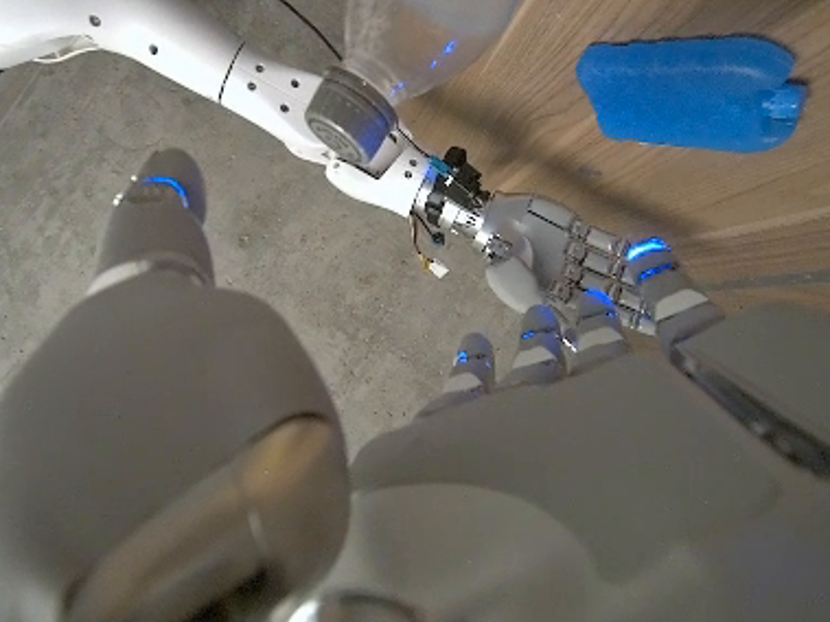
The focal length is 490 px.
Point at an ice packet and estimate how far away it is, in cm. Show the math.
Pixel: (690, 90)
Edge pixels: (692, 38), (692, 147)
Apparent size = 147 − 38 = 109 px
Real size ≈ 7.7 cm
Depth = focal length × real size / apparent size = 490 × 7.7 / 109 = 34.6 cm
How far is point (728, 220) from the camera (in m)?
0.461
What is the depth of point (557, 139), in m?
0.511
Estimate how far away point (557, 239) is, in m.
0.490
